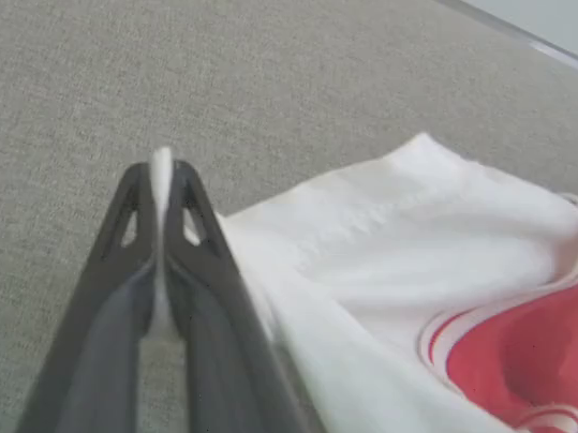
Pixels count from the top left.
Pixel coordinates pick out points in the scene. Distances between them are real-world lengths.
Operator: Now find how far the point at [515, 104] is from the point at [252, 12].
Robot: 19.5 centimeters
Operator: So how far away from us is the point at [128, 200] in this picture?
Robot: 9.0 centimeters
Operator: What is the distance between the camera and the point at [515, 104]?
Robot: 39.0 centimeters
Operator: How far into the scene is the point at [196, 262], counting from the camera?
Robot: 7.9 centimeters
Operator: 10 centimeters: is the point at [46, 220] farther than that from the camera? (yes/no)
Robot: yes
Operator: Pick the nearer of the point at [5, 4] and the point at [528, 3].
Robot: the point at [5, 4]
